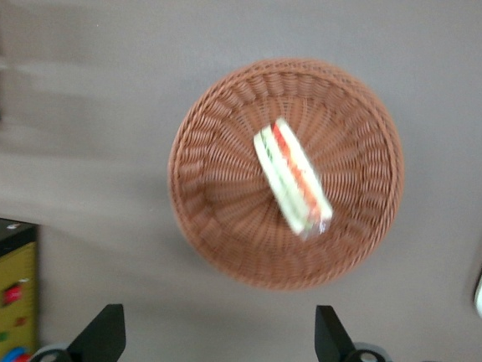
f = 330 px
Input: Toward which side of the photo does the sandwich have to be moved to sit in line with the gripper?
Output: left
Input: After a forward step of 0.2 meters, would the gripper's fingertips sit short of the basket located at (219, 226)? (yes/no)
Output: yes
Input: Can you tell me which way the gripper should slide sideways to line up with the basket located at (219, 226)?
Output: left
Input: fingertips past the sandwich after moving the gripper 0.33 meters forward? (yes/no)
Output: yes
